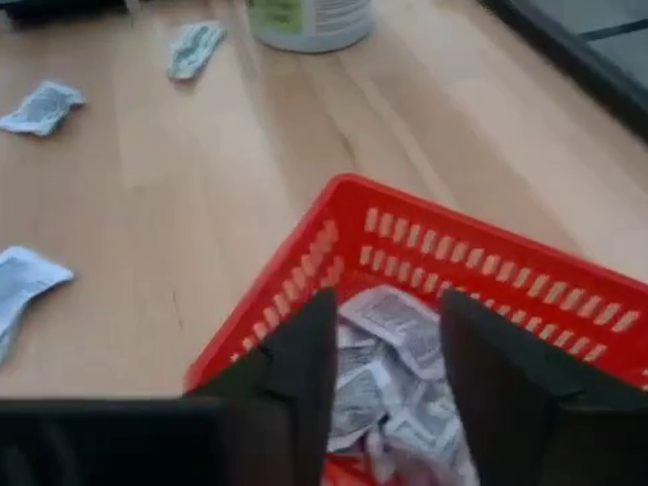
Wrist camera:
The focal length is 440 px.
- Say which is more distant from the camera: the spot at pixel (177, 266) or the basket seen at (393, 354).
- The spot at pixel (177, 266).
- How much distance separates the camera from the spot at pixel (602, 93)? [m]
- About 0.342 m.
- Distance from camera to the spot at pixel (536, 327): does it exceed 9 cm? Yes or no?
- Yes.
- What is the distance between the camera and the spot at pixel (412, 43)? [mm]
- About 394 mm.
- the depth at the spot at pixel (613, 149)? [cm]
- About 31.3 cm.
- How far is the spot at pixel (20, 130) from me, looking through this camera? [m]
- About 0.312 m.
